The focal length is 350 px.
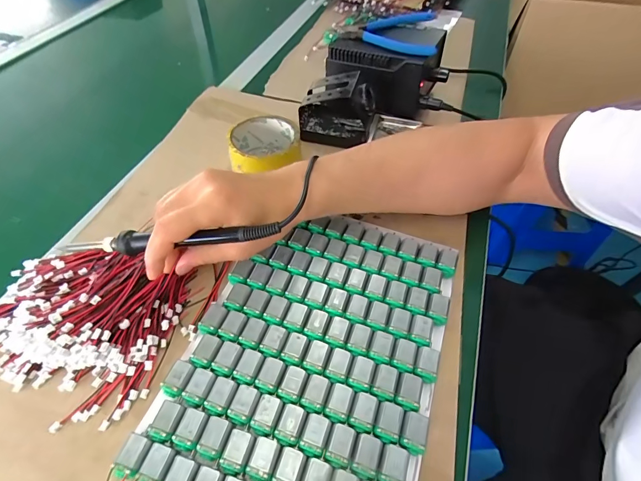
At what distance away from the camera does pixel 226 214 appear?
27.3 cm

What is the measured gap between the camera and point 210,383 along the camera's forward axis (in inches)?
10.58

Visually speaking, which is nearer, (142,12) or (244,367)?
(244,367)

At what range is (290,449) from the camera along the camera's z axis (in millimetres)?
243

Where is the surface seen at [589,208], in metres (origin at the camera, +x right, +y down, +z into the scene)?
(0.224, -0.026, 0.295)

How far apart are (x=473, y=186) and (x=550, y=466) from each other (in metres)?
0.302

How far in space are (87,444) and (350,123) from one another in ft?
1.523

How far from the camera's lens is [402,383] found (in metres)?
0.274

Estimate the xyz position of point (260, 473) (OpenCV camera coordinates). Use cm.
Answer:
(-4.1, 15.9, 23.3)

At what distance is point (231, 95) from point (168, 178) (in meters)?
0.190

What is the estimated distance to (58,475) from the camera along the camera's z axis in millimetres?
242

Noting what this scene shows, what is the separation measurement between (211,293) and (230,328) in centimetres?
4.9

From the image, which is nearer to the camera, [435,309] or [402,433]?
[402,433]

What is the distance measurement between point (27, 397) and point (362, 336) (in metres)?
0.276

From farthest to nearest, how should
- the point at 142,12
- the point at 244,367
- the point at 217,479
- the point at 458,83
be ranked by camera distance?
the point at 142,12
the point at 458,83
the point at 244,367
the point at 217,479

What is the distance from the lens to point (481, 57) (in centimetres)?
104.1

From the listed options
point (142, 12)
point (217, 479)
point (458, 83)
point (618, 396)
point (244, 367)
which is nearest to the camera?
point (217, 479)

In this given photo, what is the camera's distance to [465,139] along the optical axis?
0.335 m

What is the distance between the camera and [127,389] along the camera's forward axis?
27.2 centimetres

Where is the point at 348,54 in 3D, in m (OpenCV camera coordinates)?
(0.038, -0.254, 0.479)

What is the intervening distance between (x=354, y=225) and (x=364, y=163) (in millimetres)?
79

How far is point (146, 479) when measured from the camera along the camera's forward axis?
22.9 cm

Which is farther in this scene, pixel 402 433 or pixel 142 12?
pixel 142 12
